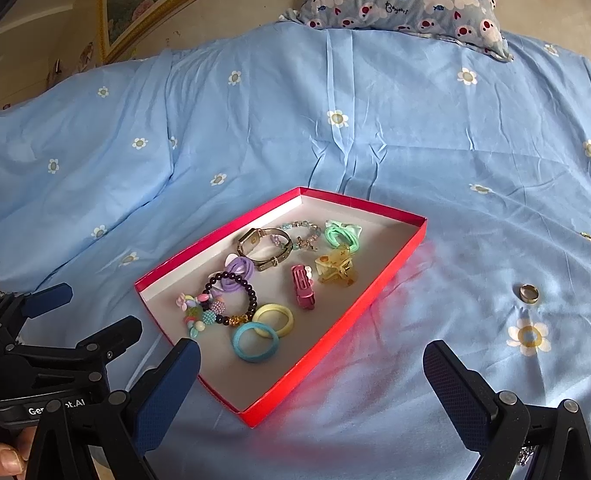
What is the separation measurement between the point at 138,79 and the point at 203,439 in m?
1.066

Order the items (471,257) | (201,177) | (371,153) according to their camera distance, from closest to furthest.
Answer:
(471,257) → (371,153) → (201,177)

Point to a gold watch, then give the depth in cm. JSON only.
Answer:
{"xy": [263, 243], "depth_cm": 34.6}

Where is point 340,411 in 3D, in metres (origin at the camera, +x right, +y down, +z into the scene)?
(0.028, 0.108, 0.143)

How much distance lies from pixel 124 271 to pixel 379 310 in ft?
1.364

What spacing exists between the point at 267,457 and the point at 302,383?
0.199 feet

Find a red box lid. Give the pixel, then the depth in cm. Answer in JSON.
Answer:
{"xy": [330, 330], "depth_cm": 17.8}

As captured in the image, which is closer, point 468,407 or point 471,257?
point 468,407

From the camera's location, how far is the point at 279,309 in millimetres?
237

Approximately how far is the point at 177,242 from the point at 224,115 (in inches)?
16.42

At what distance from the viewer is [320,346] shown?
0.173m

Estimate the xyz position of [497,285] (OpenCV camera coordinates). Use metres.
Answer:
(0.200, 0.041, 0.207)

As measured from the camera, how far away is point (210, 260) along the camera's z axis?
1.078ft

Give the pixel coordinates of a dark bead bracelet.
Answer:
[229, 297]

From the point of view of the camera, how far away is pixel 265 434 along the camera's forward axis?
0.447ft

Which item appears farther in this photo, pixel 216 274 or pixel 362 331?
pixel 216 274

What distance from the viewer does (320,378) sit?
6.69 inches

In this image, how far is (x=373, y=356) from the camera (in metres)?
0.176

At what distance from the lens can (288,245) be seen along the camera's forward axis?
312mm

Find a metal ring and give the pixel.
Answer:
[529,292]

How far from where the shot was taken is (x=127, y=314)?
0.918 feet
